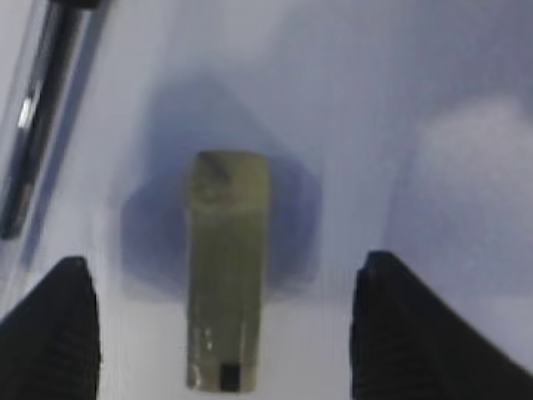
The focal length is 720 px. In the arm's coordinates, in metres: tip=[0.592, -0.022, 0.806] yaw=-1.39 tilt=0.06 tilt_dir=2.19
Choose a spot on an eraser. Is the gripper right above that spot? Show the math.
Eraser: pixel (225, 267)
Spot straight below the gripper: (220, 275)
Gap right in the picture ≈ 0.002 m
Gap up in the picture ≈ 0.009 m
Picture right, in the arm's axes = (cos(yaw), sin(yaw)) = (cos(-1.39), sin(-1.39)) = (0.180, -0.984)
Picture up, in the arm's axes = (-sin(yaw), cos(yaw)) = (0.984, 0.180)
Move = gap right · picture right + gap up · picture up = 0.002 · (0.180, -0.984) + 0.009 · (0.984, 0.180) = (0.009, 0.000) m
Target = tip + move = (0.592, -0.022) + (0.009, 0.000) = (0.601, -0.022) m
Distance to move = √(0.009² + 0.000²) = 0.009 m
Lined up (within 0.02 m)? 0.009 < 0.02, so yes
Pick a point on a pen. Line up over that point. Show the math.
Pen: pixel (55, 62)
Spot straight below the gripper: (220, 275)
Gap right in the picture ≈ -0.026 m
Gap up in the picture ≈ 0.033 m
Picture right, in the arm's axes = (cos(yaw), sin(yaw)) = (cos(-1.39), sin(-1.39)) = (0.180, -0.984)
Picture up, in the arm's axes = (-sin(yaw), cos(yaw)) = (0.984, 0.180)
Move = gap right · picture right + gap up · picture up = -0.026 · (0.180, -0.984) + 0.033 · (0.984, 0.180) = (0.028, 0.032) m
Target = tip + move = (0.592, -0.022) + (0.028, 0.032) = (0.620, 0.010) m
Distance to move = √(0.028² + 0.032²) = 0.043 m
Lined up before the move (within 0.02 m)? 0.043 ≥ 0.02, so no
